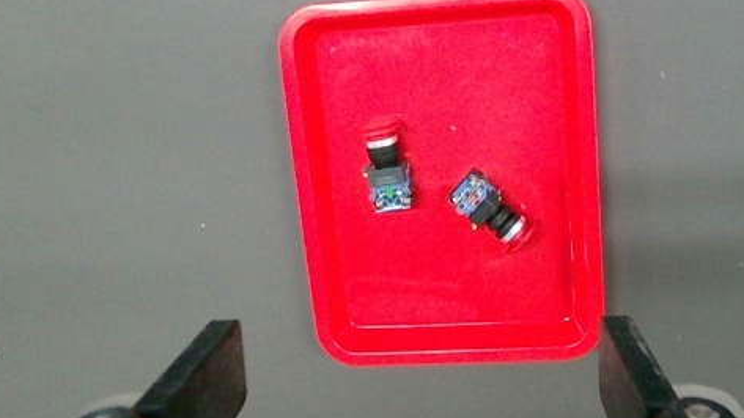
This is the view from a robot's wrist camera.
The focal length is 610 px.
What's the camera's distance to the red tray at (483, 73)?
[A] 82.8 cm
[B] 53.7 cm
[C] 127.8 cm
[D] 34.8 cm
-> B
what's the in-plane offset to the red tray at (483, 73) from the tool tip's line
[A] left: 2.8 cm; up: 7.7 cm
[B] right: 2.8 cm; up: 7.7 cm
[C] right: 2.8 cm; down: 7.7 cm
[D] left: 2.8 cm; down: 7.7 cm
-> B
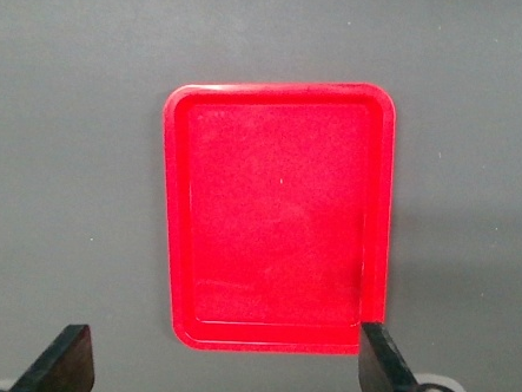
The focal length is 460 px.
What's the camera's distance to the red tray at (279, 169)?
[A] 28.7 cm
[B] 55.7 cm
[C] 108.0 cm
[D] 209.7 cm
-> B
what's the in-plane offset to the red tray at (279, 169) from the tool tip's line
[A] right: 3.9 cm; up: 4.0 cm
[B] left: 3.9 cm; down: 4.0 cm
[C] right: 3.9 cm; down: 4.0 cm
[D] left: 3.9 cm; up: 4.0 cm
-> A
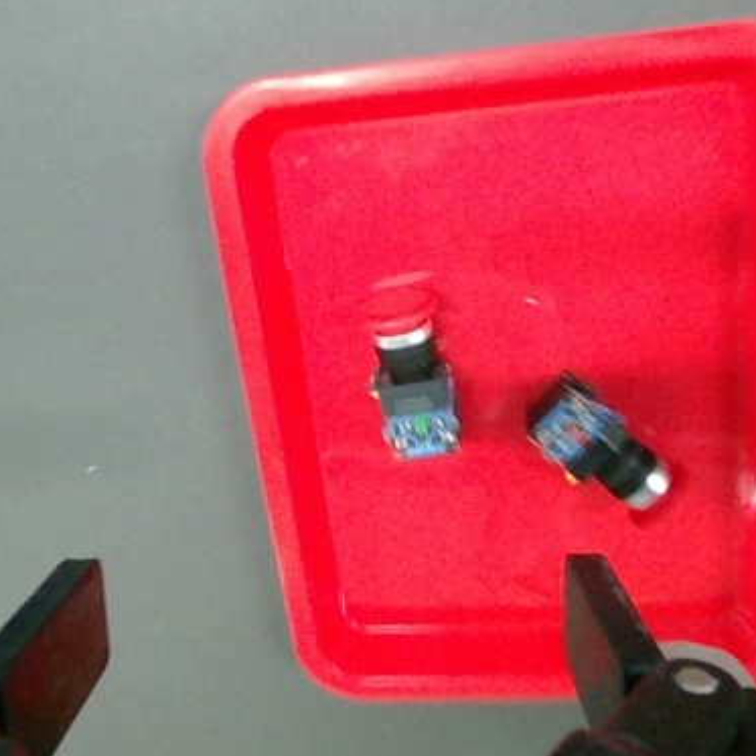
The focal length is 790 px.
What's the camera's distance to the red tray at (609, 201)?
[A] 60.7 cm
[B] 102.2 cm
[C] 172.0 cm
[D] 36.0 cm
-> D
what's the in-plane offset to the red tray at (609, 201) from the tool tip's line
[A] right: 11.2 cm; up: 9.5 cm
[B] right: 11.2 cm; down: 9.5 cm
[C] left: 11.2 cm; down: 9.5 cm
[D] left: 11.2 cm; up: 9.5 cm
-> A
